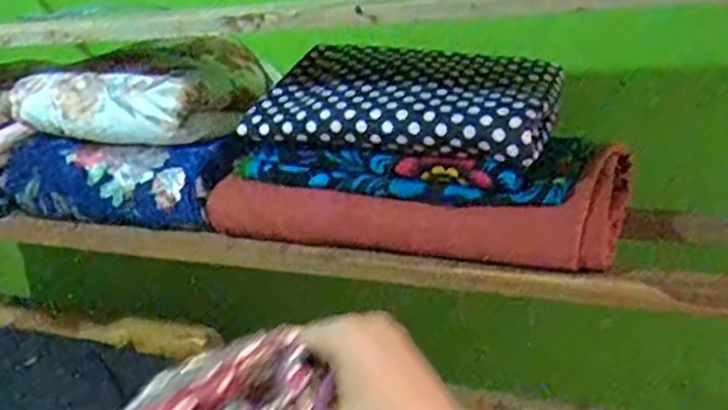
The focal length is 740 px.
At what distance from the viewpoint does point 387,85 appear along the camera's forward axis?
2.271 ft

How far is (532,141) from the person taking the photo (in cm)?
62.5

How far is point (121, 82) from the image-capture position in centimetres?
77.7

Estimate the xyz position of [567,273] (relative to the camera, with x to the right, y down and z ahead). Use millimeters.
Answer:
(164, 55, 599)

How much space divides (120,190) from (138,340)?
29.3cm

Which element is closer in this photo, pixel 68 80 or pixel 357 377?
pixel 357 377

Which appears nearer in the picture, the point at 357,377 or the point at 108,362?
the point at 357,377

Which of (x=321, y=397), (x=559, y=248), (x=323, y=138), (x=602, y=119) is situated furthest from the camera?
(x=602, y=119)

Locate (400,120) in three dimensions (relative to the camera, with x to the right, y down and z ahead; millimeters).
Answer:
(32, -74, 645)

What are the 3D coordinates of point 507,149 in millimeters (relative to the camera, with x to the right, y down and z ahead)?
(119, -46, 614)

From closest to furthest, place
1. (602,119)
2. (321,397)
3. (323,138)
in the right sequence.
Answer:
(321,397) → (323,138) → (602,119)

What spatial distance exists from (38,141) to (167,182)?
188 mm

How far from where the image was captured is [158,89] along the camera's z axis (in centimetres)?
73.9

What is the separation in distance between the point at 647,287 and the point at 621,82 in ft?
1.106

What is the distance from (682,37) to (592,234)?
19.9 centimetres

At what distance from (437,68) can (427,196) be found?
0.472ft

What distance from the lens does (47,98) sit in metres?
0.804

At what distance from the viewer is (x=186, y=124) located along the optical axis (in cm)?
75.5

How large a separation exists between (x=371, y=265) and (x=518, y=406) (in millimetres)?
290

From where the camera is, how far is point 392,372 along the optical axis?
1.252ft

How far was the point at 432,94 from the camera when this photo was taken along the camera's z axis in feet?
2.196

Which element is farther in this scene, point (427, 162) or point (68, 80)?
point (68, 80)

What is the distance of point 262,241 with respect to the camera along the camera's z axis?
0.724 metres
